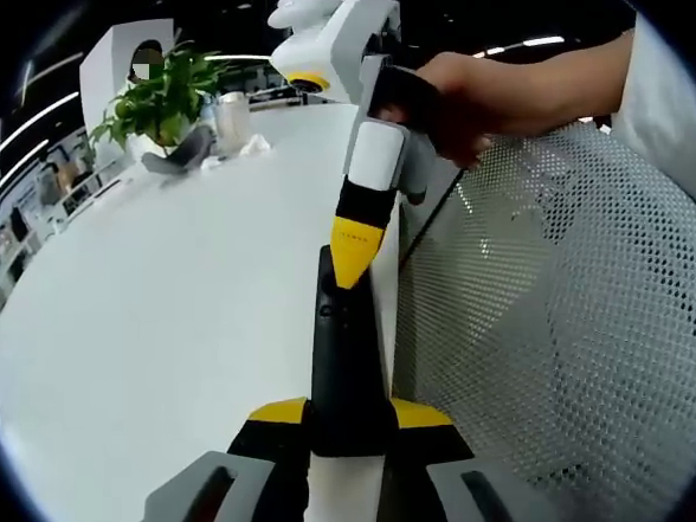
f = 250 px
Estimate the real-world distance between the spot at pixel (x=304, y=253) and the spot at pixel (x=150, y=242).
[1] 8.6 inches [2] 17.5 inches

[1]

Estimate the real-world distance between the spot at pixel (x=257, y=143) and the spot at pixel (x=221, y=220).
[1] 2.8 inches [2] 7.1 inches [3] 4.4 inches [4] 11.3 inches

[4]

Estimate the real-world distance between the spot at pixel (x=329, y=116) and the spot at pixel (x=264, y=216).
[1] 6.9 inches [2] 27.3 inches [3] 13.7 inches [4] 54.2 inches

[2]

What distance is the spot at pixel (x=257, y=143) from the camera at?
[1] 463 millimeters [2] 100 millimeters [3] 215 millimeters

[1]

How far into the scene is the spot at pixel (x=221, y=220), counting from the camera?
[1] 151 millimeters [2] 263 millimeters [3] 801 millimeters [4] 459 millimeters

[2]

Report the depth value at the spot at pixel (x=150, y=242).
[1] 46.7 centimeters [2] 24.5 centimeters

[2]

